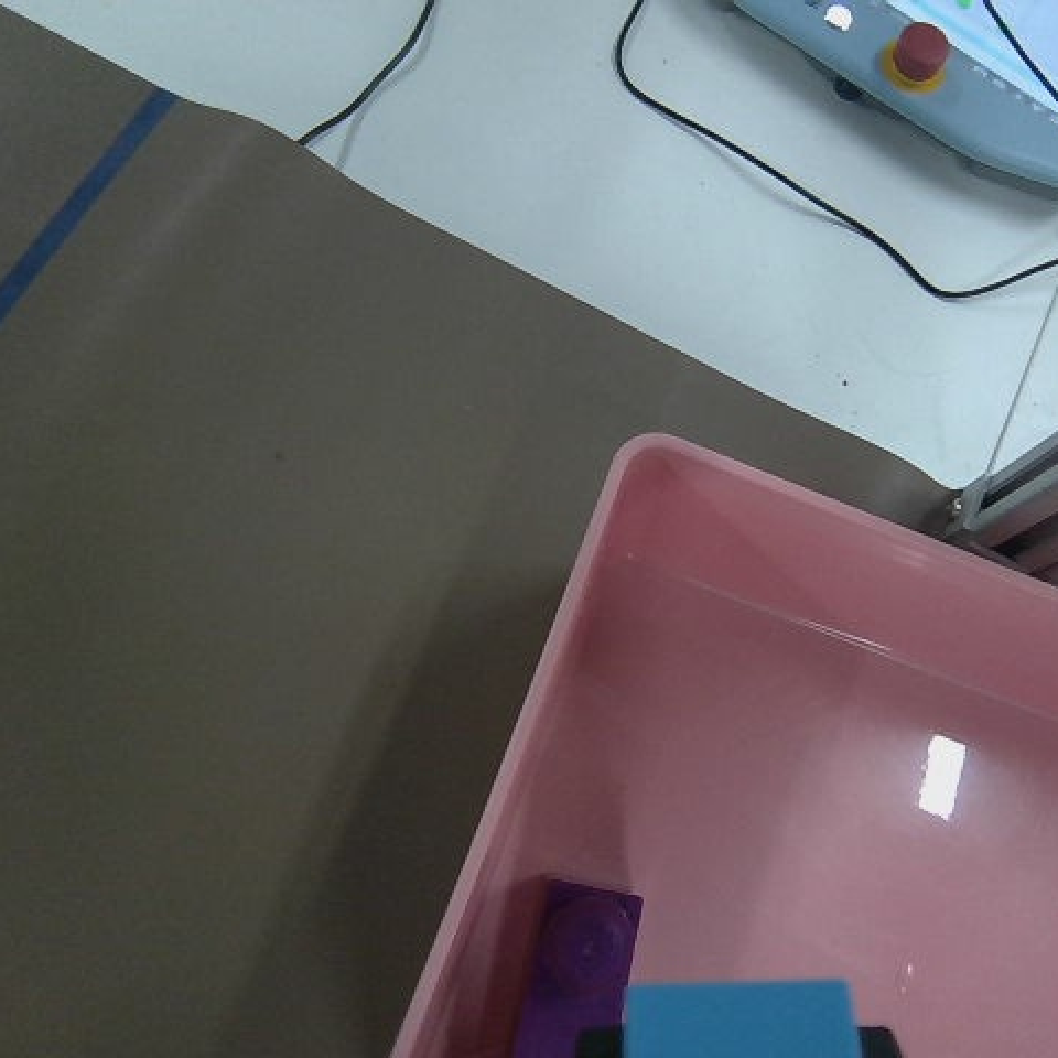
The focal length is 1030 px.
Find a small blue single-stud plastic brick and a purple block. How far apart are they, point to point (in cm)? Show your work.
Small blue single-stud plastic brick: at (787, 1019), depth ≈ 15.2 cm
Purple block: at (583, 957), depth ≈ 30.4 cm
Difference across the image ≈ 6.9 cm
Depth difference = 30.4 - 15.2 = 15.2 cm
Distance = √(difference across the image² + depth difference²) = √(6.9² + 15.2²) = 16.7 cm
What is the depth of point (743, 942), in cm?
36.7
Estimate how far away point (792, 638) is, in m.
0.401
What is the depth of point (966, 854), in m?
0.389
